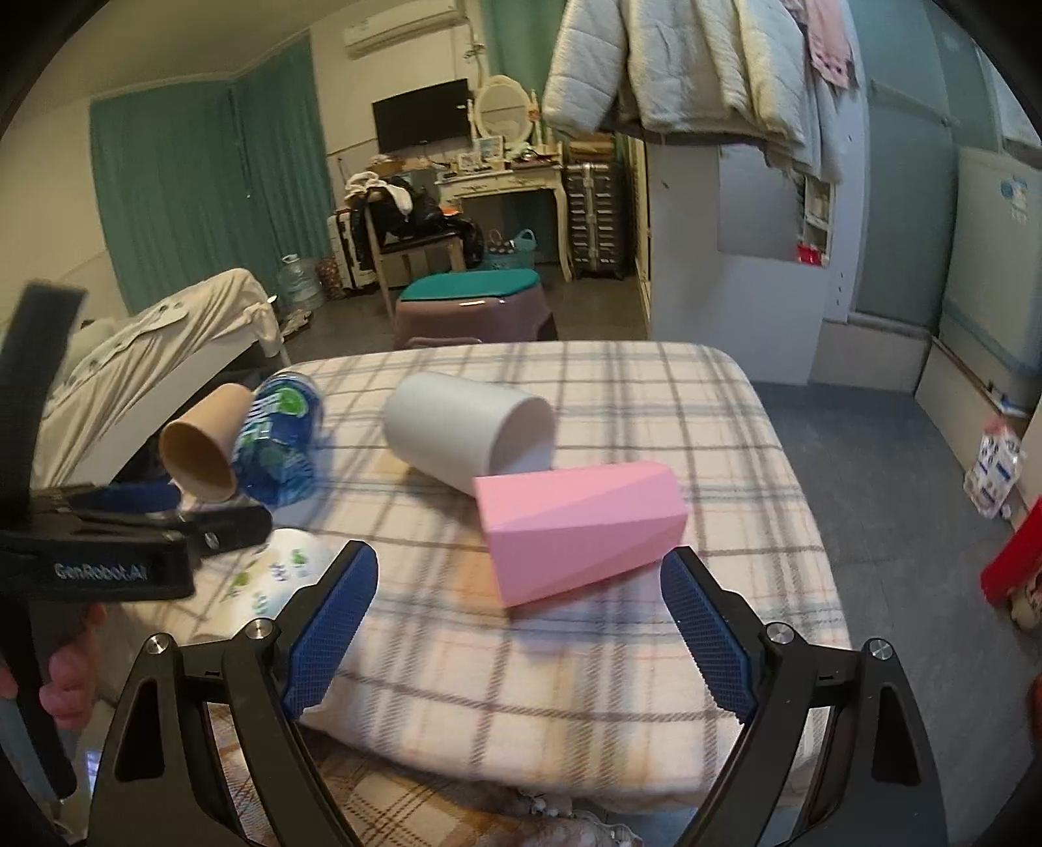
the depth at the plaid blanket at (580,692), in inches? Roughly 6.0 in from the viewpoint.
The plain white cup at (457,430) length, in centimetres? close to 11.5 cm
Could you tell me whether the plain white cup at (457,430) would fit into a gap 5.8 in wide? yep
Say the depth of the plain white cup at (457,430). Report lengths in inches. I'd say 8.7 in.
